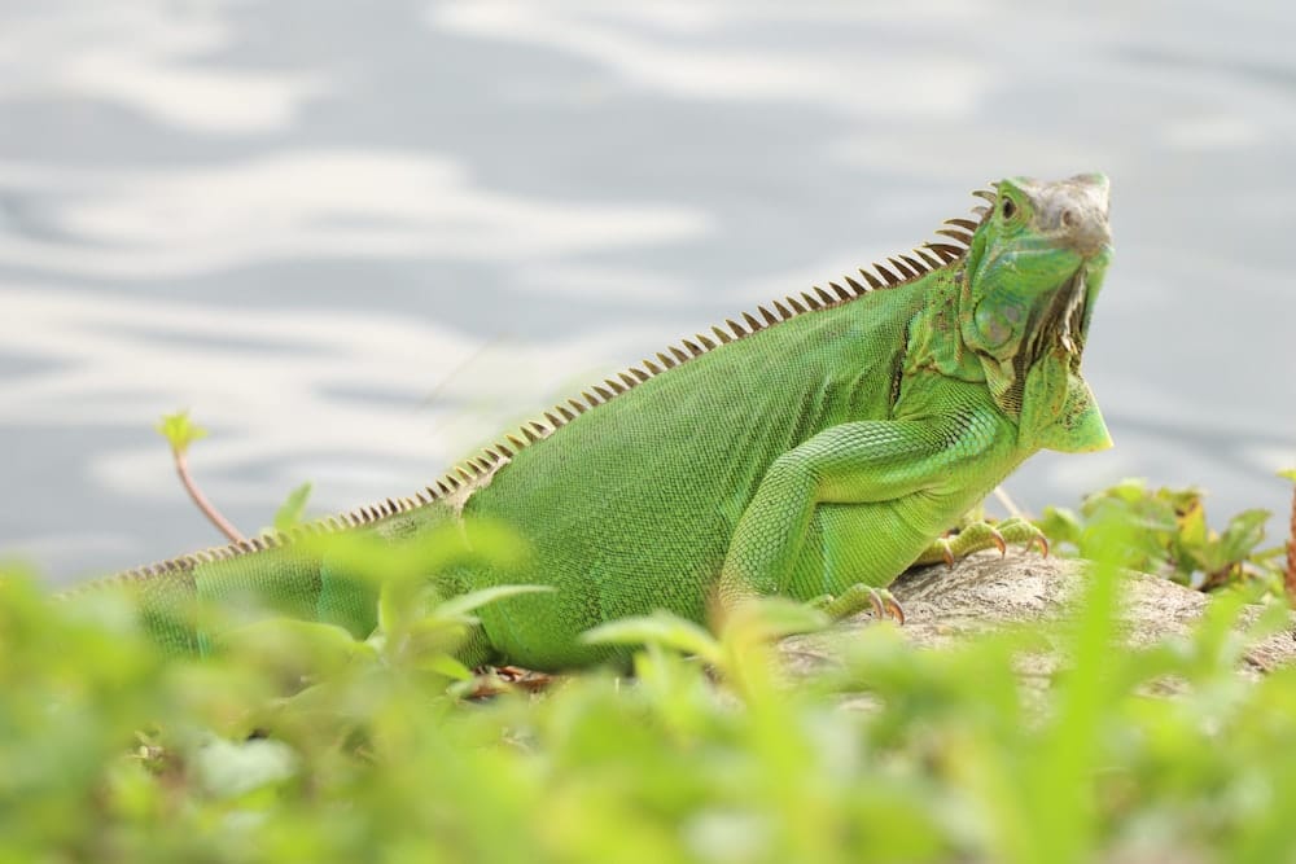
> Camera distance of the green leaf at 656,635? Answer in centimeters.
About 84.2 cm
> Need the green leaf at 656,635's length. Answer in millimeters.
About 50 mm
